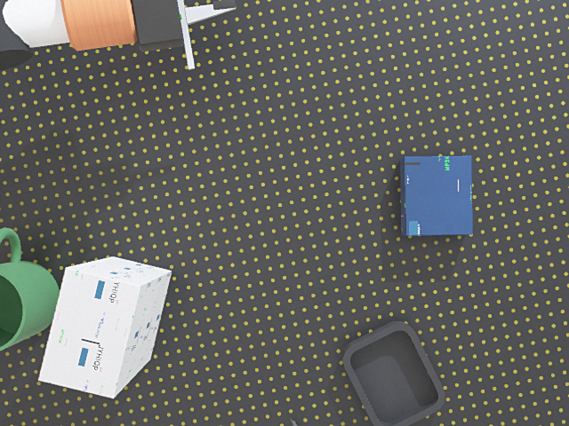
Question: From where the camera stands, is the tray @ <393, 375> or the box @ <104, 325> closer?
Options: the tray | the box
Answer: the box

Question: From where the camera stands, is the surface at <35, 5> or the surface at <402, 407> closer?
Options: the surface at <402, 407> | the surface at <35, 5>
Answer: the surface at <35, 5>

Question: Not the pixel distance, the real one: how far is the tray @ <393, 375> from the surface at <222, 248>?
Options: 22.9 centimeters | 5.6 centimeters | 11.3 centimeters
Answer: 22.9 centimeters

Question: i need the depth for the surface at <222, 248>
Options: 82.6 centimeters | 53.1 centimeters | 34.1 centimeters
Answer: 82.6 centimeters

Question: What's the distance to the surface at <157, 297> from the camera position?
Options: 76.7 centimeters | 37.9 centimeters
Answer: 76.7 centimeters

